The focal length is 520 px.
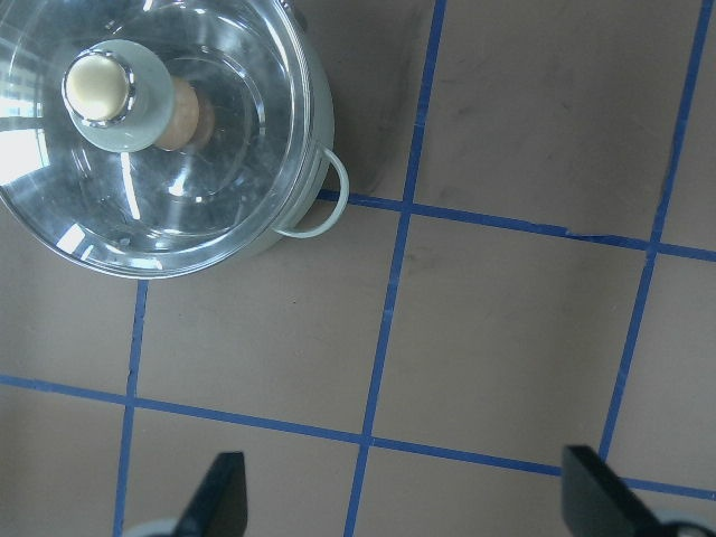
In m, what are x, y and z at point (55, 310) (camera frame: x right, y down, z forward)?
(-0.312, 0.046, 0.519)

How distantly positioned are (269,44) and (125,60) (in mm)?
116

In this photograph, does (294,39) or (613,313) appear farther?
(613,313)

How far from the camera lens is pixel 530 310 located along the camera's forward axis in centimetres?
50.2

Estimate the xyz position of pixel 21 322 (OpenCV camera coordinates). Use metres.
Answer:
(-0.348, 0.059, 0.522)

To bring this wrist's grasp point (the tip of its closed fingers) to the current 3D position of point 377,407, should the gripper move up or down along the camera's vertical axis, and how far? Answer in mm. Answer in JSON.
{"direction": "down", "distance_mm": 84}

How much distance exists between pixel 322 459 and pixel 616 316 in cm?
32.6

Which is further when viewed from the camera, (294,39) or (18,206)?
(18,206)

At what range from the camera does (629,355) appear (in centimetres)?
50.5

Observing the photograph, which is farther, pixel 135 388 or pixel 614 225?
pixel 135 388

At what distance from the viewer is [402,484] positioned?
0.53 metres

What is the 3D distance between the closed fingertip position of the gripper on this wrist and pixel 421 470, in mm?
401

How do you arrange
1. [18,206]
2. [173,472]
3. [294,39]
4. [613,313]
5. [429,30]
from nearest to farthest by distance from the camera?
[294,39]
[18,206]
[429,30]
[613,313]
[173,472]

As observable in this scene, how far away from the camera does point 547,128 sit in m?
0.48

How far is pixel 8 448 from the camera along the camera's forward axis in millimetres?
542

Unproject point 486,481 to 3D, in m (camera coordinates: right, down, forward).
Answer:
(0.124, 0.221, 0.528)

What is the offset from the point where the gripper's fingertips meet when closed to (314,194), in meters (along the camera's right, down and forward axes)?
(-0.052, -0.119, 0.271)

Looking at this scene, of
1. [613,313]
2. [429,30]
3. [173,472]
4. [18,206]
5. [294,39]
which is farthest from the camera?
[173,472]

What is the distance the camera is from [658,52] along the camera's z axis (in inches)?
18.30

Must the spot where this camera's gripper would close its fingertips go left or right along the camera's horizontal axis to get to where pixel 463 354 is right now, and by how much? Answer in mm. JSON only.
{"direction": "right", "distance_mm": 87}

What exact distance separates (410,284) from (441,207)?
0.263 feet

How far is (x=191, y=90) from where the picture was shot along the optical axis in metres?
0.42

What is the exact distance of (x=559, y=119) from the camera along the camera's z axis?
0.48 m

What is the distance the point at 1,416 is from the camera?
53.7cm

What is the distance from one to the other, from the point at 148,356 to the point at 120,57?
31.9 centimetres

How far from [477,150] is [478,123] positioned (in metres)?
0.02

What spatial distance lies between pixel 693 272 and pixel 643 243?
56 millimetres
